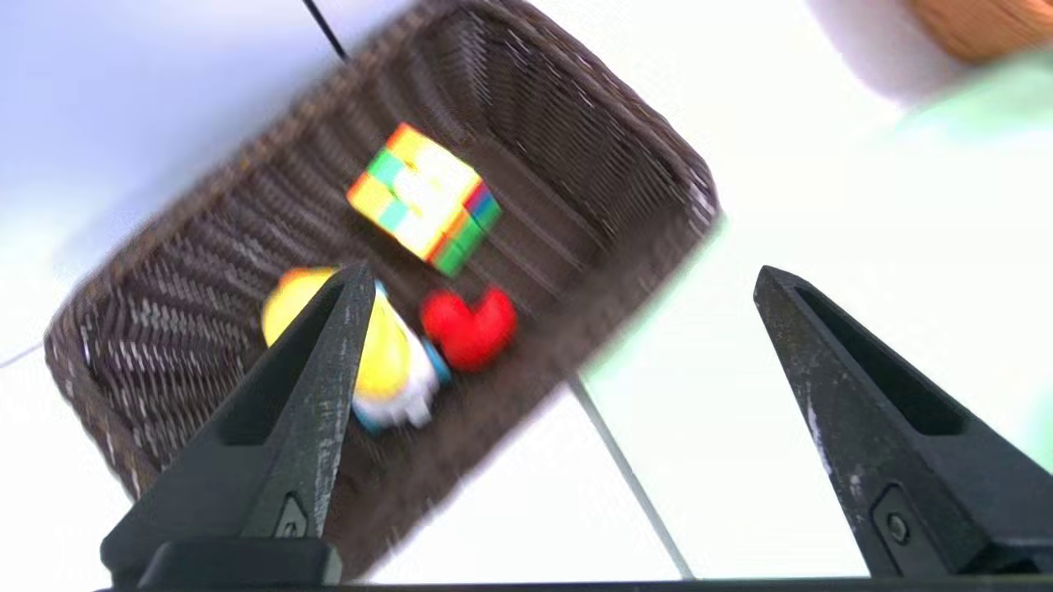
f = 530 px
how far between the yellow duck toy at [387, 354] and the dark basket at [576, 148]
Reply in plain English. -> Measured in 3D, the distance from the yellow duck toy to the dark basket is 0.160 metres.
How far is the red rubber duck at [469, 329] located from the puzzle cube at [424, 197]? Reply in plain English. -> The estimated distance from the puzzle cube to the red rubber duck is 0.080 metres.
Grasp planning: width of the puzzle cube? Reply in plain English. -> To grasp the puzzle cube, the gripper must open about 0.081 metres.
